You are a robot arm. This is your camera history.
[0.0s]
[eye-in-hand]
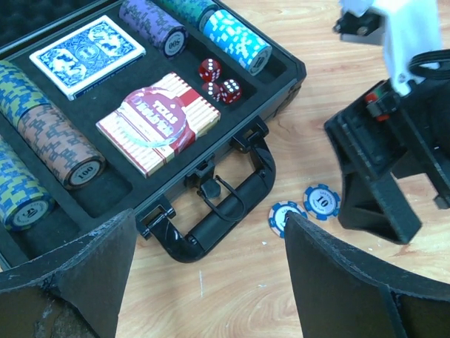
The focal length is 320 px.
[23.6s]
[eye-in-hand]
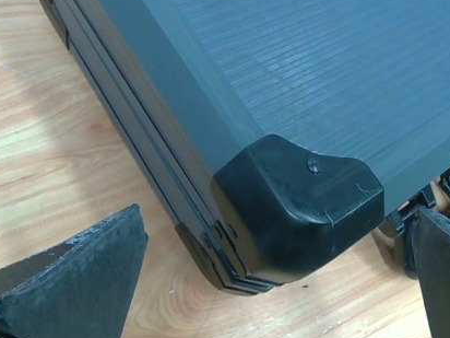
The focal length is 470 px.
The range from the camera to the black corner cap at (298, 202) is 0.16 m.
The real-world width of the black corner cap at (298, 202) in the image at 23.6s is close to 0.05 m.
